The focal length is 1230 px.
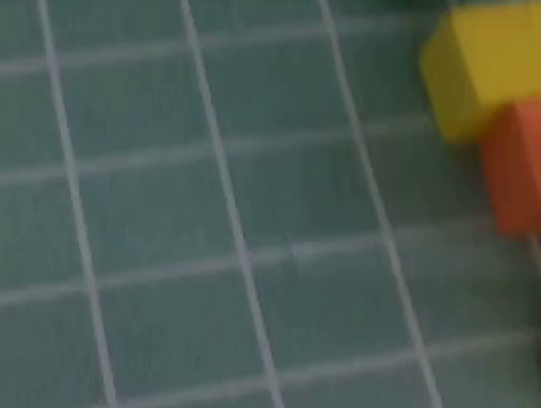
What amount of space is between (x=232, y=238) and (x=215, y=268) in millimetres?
12

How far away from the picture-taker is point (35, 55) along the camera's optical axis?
0.420m

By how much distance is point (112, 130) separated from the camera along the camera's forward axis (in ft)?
1.352

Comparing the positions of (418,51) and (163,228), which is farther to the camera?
(418,51)

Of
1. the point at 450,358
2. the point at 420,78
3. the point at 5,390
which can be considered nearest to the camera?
the point at 5,390

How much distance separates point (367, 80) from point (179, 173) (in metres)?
0.079

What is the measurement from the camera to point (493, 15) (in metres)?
0.412

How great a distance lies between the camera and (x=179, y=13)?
1.434ft

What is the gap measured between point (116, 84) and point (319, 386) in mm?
123

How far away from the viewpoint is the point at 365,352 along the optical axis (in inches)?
15.59

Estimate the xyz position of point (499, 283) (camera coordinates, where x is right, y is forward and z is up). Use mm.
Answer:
(76, 414, -26)

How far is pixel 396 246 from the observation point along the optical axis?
0.413m

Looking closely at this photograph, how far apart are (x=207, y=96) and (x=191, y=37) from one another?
0.97 inches

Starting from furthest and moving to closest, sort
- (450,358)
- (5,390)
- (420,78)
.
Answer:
(420,78)
(450,358)
(5,390)

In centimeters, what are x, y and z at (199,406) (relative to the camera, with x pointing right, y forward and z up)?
(-2.2, 37.9, -6.2)

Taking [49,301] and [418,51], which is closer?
[49,301]

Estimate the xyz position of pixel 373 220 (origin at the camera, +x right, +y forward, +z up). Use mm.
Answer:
(35, 415, -5)

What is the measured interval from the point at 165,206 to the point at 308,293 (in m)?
0.055

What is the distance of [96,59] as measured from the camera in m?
0.423

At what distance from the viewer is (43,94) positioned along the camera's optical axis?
0.414m

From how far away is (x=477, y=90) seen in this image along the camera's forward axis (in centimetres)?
39.9

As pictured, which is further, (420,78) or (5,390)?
(420,78)

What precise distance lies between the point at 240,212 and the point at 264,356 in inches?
1.94
